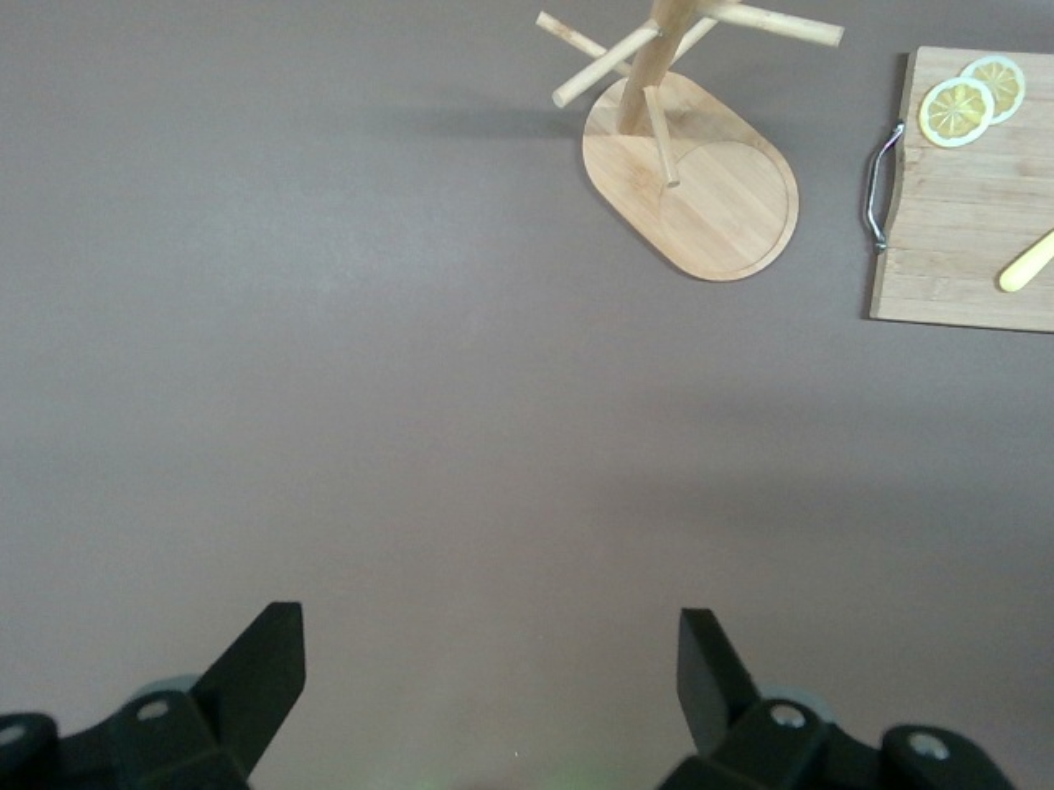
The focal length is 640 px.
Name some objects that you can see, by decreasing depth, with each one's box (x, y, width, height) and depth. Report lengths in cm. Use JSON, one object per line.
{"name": "wooden mug rack", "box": [537, 0, 306, 281], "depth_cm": 58.1}
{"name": "wooden cutting board", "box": [871, 48, 183, 284], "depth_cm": 57.7}
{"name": "yellow lemon slice", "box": [919, 76, 76, 72], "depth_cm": 56.1}
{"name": "yellow lemon slice", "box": [962, 54, 64, 71], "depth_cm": 55.7}

